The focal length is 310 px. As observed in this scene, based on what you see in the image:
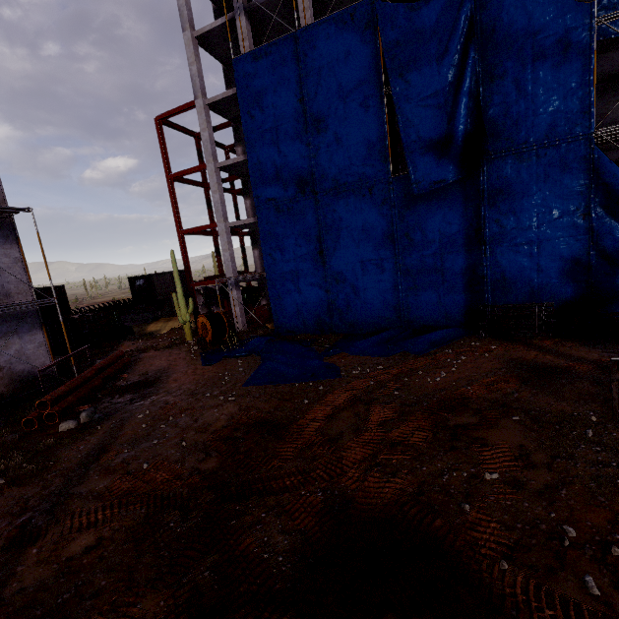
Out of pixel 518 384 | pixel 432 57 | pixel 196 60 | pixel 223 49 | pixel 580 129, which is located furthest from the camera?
pixel 223 49

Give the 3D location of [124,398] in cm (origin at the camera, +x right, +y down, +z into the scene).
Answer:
(-770, 370, 1314)

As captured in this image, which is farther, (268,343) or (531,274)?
(268,343)

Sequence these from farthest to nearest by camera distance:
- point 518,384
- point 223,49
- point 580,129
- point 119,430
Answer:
1. point 223,49
2. point 580,129
3. point 119,430
4. point 518,384

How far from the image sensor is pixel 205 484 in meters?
7.21

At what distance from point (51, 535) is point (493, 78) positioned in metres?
20.7

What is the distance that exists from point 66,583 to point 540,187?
19.2 metres

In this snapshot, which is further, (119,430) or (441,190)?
(441,190)

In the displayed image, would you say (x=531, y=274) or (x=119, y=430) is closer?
(x=119, y=430)

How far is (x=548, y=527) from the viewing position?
4.95 metres

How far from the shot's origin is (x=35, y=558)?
19.1 feet

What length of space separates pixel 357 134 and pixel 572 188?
32.2ft

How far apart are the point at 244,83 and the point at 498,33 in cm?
1242

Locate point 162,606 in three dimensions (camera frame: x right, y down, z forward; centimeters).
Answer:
(-218, 442, 468)

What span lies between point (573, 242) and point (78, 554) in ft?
62.5

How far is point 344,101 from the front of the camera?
15885mm

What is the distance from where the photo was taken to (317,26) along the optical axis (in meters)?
15.7

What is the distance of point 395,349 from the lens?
13.9m

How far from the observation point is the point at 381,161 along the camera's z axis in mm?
15814

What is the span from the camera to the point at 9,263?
14.2 metres

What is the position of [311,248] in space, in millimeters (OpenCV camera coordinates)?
(121, -3493, 18134)

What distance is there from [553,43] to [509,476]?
1636cm

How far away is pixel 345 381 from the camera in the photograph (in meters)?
11.7
